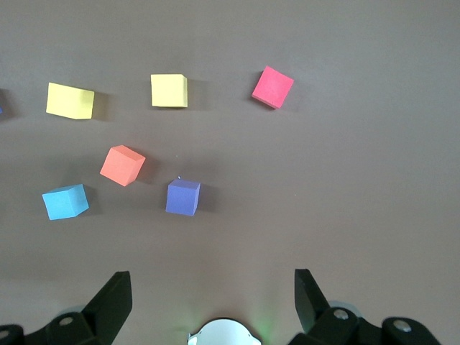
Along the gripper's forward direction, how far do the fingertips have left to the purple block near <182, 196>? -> 0.421 metres in the pointing direction.
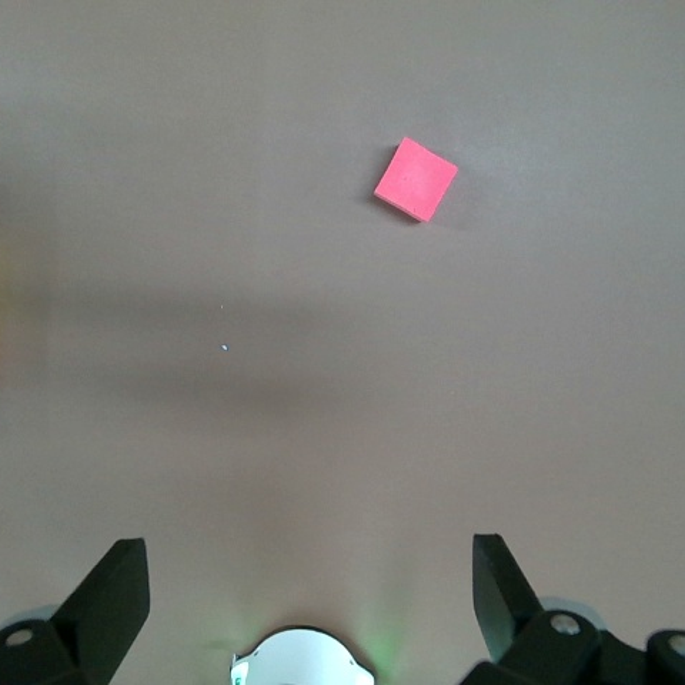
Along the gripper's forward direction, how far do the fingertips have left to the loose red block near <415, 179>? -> 0.395 metres in the pointing direction.
